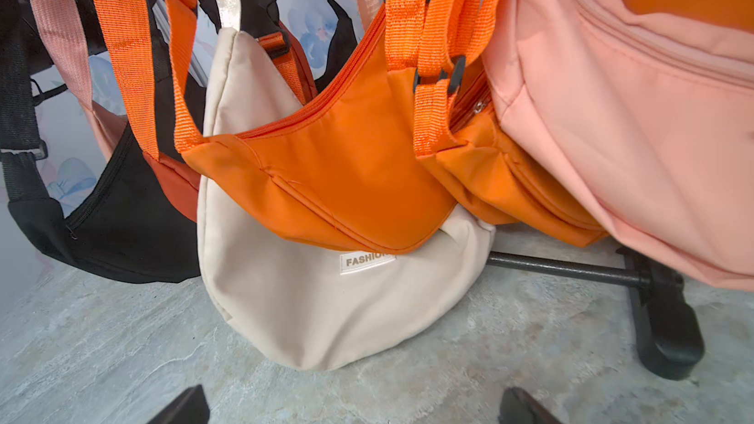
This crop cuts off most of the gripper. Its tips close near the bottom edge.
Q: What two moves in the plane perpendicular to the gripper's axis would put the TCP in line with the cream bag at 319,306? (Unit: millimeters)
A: The sideways and vertical offset from the gripper's axis to the cream bag at 319,306 is 36 mm left and 82 mm down.
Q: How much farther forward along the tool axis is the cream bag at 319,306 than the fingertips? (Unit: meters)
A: The along-axis distance from the fingertips to the cream bag at 319,306 works out to 0.143 m.
